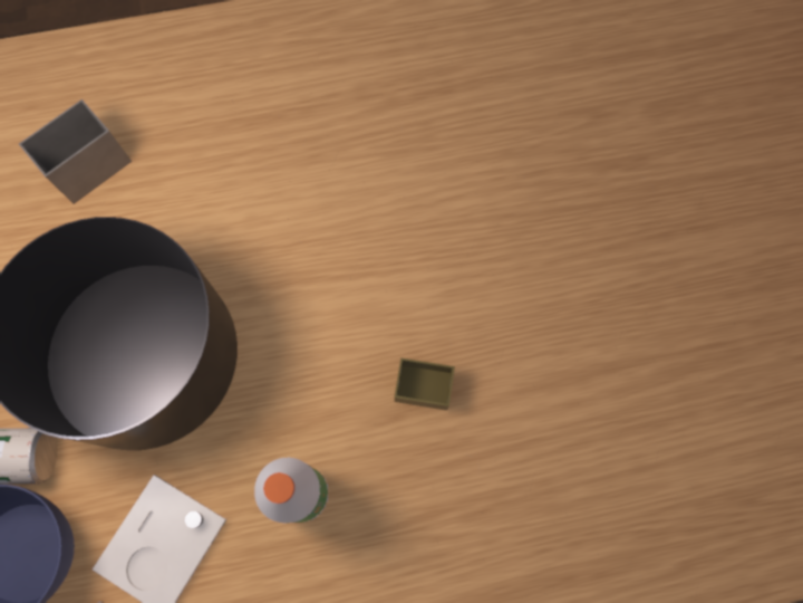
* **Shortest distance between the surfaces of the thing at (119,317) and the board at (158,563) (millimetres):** 33
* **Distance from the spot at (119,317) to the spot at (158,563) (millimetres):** 314
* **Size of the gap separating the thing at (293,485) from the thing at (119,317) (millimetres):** 116
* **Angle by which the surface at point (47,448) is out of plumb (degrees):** 0
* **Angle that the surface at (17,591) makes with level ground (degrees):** 0
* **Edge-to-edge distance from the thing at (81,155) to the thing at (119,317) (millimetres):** 115
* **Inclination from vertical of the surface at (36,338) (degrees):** 1
